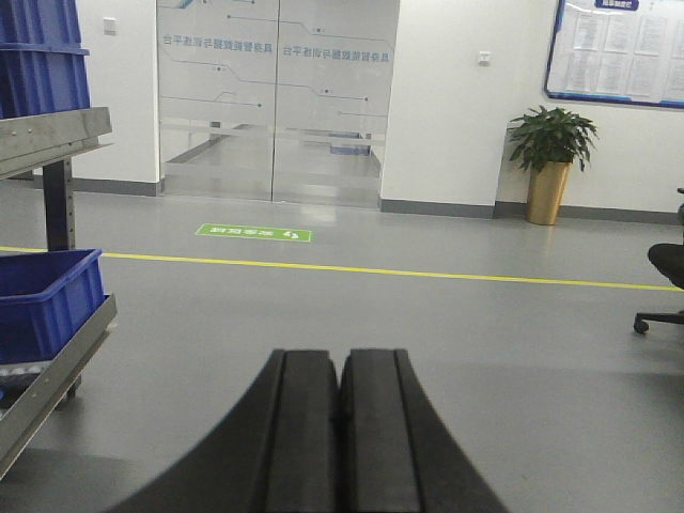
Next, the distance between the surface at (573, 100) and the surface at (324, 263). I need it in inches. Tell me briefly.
The distance separating the surface at (573, 100) and the surface at (324, 263) is roughly 109.9 inches.
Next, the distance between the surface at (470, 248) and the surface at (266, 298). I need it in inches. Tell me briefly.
The distance separating the surface at (470, 248) and the surface at (266, 298) is roughly 64.7 inches.
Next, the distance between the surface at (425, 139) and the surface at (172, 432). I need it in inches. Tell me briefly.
The distance separating the surface at (425, 139) and the surface at (172, 432) is roughly 129.8 inches.
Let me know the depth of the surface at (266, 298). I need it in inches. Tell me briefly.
Looking through the camera, the surface at (266, 298) is about 99.3 inches away.
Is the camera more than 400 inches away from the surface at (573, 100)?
no
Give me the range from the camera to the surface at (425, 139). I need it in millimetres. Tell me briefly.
The distance from the camera to the surface at (425, 139) is 4286 millimetres.
